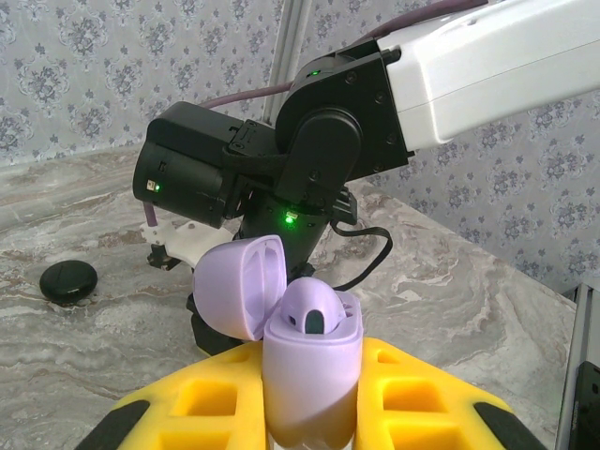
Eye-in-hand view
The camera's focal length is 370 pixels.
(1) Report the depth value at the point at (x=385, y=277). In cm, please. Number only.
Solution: 51.3
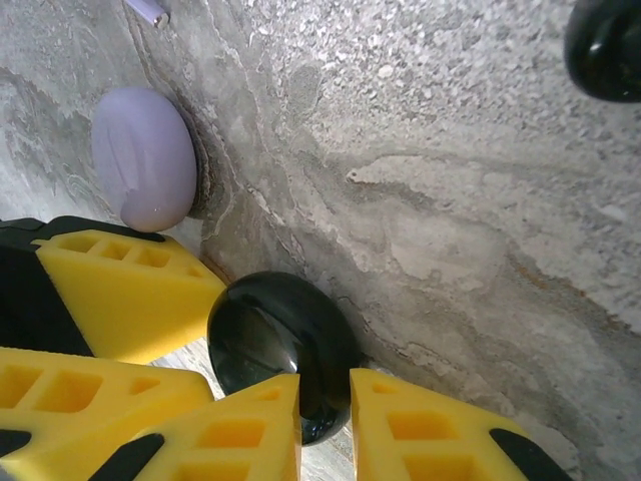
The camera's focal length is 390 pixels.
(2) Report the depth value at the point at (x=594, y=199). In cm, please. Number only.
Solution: 6.1
